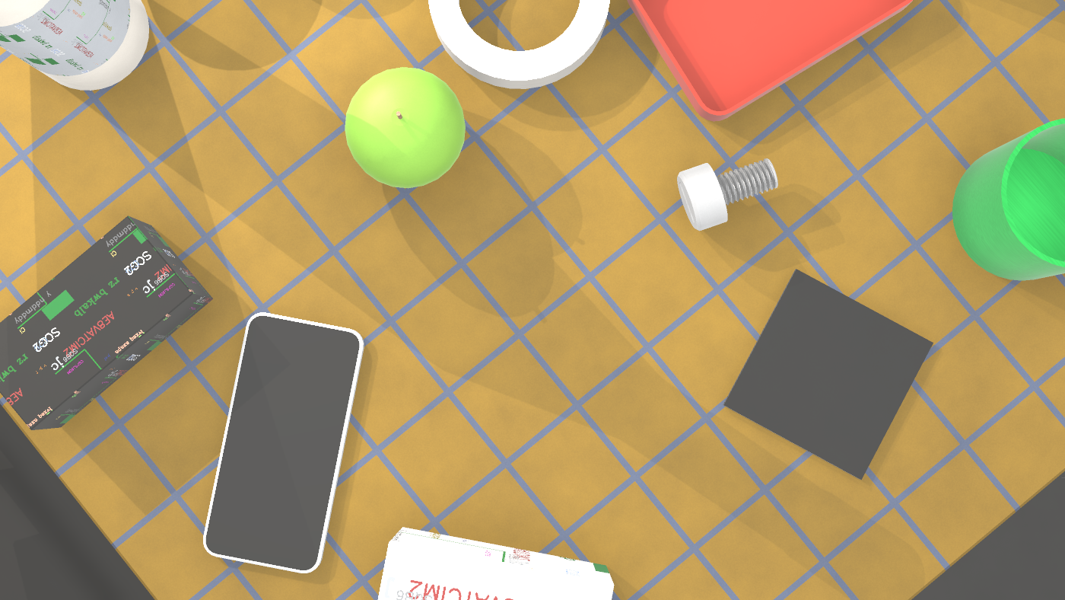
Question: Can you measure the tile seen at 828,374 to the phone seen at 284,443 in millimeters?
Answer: 337mm.

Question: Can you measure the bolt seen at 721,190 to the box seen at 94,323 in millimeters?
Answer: 377mm.

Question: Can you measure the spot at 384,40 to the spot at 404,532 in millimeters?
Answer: 305mm.

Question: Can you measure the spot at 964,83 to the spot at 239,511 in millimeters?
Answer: 523mm.

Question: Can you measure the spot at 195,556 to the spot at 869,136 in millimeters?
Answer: 493mm.

